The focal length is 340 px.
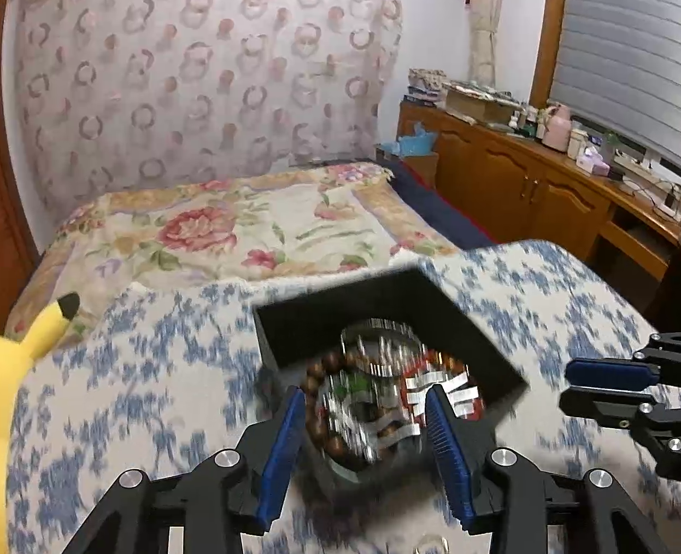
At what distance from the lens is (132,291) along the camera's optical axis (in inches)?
25.51

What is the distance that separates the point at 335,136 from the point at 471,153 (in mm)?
859

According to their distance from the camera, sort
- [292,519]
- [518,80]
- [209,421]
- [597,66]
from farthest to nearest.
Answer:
1. [518,80]
2. [597,66]
3. [209,421]
4. [292,519]

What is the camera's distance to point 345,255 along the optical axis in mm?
865

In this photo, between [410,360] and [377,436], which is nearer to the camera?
[377,436]

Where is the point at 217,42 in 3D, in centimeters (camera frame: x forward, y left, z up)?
(141.9, 68.9, 128.7)

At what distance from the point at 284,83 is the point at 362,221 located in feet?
4.096

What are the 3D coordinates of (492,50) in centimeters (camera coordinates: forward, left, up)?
(159.2, -89.9, 144.8)

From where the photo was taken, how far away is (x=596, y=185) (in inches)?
39.00

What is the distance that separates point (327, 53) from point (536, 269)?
1883mm

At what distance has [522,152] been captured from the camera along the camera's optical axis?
1.306 m

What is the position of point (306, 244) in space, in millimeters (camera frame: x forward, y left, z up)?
(917, 94, 90)

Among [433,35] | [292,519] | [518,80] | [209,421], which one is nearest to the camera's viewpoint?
[292,519]

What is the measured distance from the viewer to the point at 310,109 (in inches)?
73.31

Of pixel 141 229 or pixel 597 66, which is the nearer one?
pixel 141 229

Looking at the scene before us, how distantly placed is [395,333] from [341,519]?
141 millimetres

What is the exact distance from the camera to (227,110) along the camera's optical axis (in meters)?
1.683

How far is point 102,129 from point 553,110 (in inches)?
92.97

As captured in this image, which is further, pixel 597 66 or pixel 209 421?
pixel 597 66

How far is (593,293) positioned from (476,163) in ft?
4.714

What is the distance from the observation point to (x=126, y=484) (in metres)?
0.058

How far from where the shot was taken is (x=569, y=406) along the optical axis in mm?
136

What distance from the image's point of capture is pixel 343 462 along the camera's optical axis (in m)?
0.169
